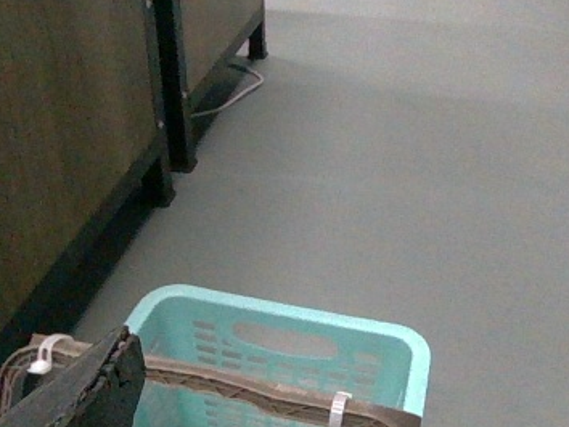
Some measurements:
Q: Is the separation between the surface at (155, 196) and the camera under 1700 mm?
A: yes
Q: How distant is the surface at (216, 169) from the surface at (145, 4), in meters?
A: 0.353 m
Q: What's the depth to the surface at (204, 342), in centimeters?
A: 65.4 cm
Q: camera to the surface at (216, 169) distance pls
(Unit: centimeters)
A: 123.5 cm
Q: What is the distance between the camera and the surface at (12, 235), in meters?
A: 0.675 m
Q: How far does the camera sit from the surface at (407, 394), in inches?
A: 21.1 in
